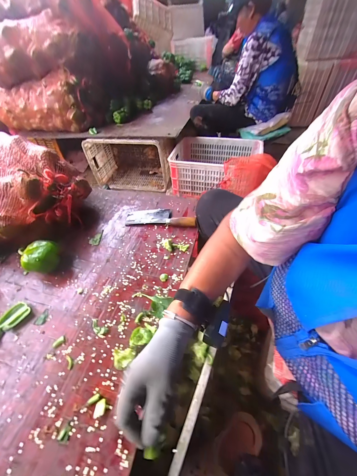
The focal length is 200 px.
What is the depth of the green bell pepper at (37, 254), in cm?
56.4
